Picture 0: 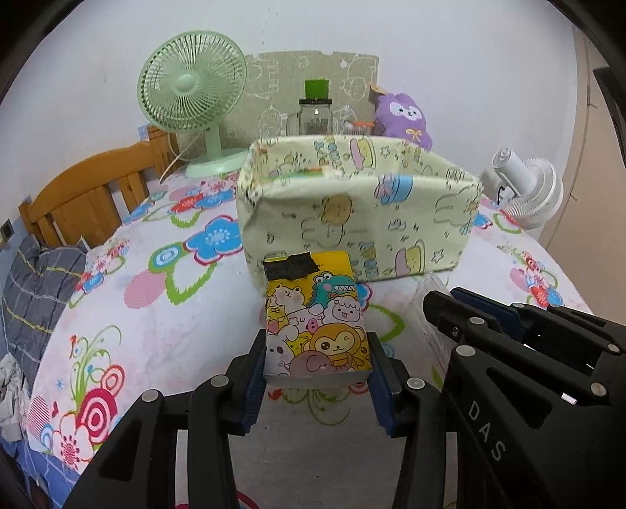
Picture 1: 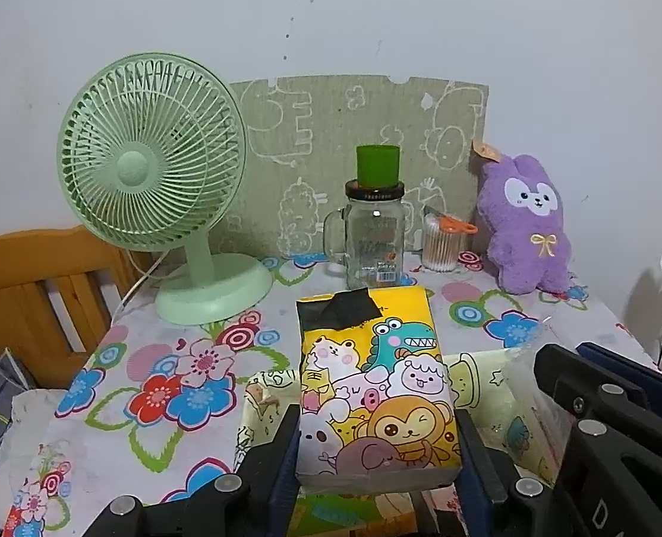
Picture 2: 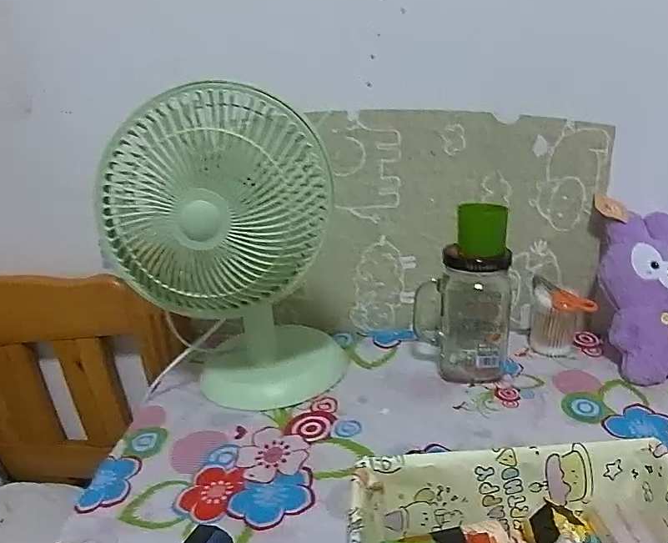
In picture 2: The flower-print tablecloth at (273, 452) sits 0.45m from the camera.
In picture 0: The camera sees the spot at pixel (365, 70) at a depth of 0.46m.
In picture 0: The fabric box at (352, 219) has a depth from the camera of 0.16m.
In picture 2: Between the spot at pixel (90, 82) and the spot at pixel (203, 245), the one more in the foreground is the spot at pixel (203, 245).
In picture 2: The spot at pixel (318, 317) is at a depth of 0.69m.
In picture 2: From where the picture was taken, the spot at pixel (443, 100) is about 0.58m away.
